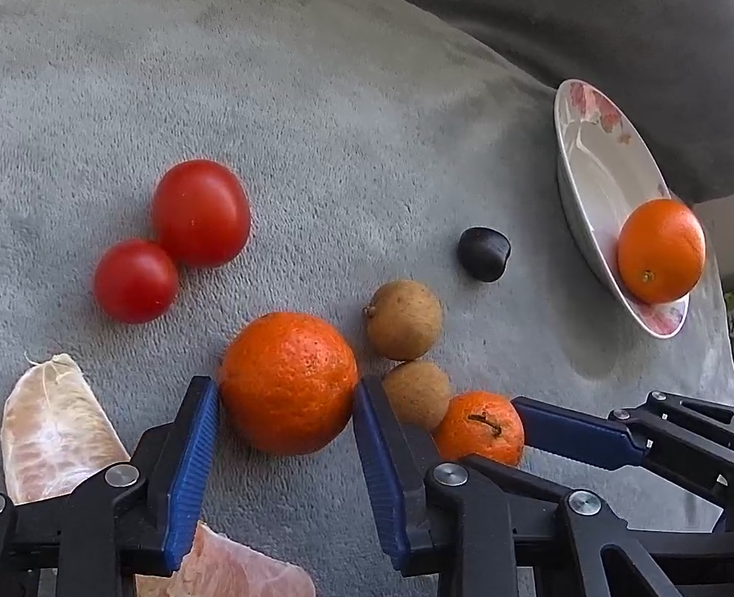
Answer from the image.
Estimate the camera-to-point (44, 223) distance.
11.1 cm

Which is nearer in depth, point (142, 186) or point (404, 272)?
point (142, 186)

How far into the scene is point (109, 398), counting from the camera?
11.2 cm

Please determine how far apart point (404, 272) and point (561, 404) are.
11.0 cm

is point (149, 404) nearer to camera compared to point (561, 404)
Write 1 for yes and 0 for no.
1

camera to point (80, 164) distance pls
12.1 cm

